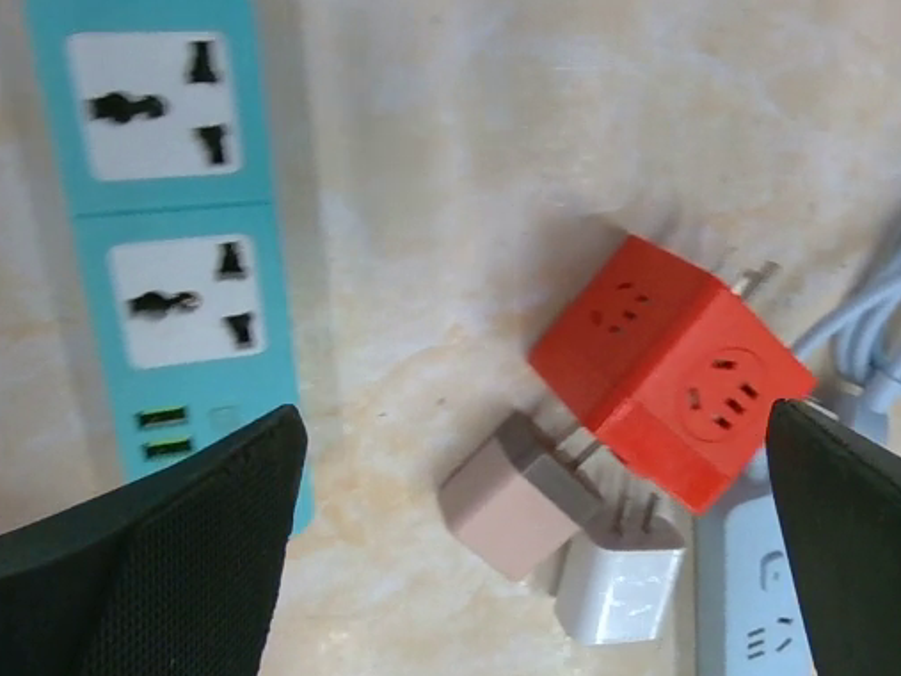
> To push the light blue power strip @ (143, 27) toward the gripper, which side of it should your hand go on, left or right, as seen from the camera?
Left.
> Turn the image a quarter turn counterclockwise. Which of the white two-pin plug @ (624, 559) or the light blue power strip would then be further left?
The light blue power strip.
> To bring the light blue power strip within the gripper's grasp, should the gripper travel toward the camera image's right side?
No.
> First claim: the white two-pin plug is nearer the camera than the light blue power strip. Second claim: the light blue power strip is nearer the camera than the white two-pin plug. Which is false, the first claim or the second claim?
The first claim.
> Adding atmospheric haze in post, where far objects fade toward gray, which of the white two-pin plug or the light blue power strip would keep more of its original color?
The light blue power strip.
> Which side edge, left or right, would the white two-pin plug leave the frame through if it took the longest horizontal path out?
Left.
